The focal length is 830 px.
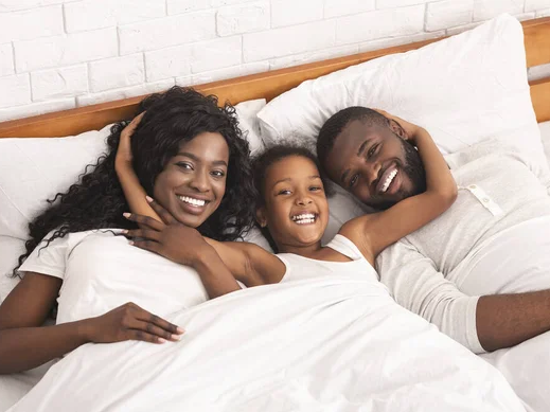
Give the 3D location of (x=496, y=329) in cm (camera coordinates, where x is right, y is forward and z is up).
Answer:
(45, 170, -25)

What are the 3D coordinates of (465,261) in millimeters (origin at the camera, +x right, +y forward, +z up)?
(434, 1884, -125)

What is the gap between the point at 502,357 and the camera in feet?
5.43

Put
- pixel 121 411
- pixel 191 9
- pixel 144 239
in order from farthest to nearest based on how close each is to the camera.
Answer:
pixel 191 9, pixel 144 239, pixel 121 411

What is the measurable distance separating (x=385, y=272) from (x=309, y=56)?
2.32 feet

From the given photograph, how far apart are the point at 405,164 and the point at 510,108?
455 millimetres

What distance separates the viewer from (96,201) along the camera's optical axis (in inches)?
71.4

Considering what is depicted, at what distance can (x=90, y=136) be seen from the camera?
1.96 meters

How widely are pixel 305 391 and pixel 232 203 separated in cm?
63

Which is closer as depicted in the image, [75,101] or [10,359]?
[10,359]

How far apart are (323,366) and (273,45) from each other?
103cm

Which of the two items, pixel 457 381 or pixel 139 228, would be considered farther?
pixel 139 228

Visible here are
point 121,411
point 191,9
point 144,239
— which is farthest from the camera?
point 191,9

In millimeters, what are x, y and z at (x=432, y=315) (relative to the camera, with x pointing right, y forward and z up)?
(339, 1778, -234)

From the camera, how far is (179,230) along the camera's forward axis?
1761mm

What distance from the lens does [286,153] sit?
79.4 inches

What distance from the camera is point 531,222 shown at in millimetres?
1901

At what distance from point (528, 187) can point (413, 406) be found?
81 cm

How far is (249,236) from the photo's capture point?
202cm

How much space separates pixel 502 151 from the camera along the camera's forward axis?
84.4 inches

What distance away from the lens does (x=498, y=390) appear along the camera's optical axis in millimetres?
1451

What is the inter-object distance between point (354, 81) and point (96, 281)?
0.94 m
